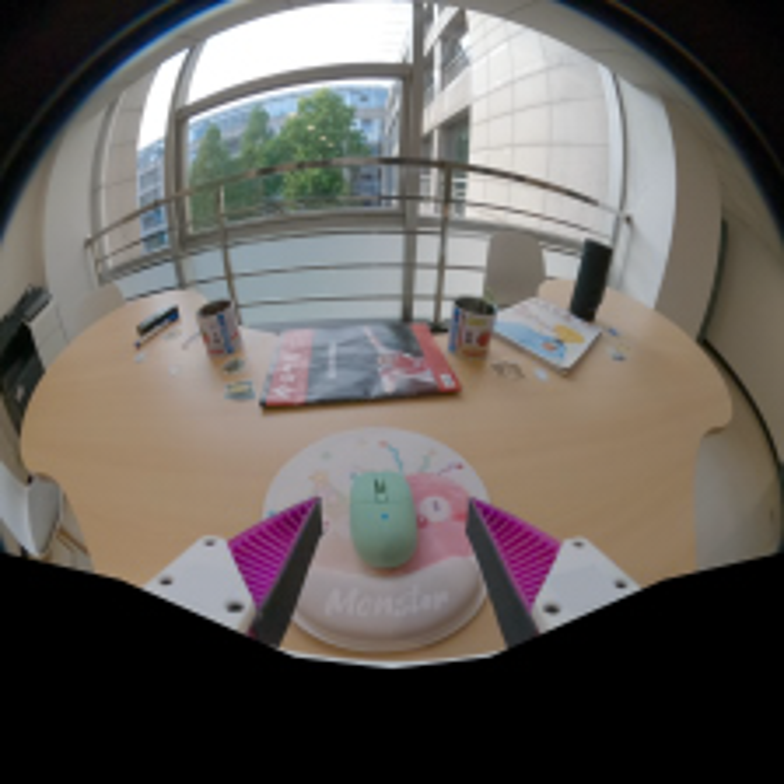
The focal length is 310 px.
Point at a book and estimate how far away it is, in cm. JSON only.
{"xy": [365, 362], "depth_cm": 47.9}
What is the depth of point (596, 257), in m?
0.571
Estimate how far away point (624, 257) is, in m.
1.570
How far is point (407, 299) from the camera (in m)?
1.878
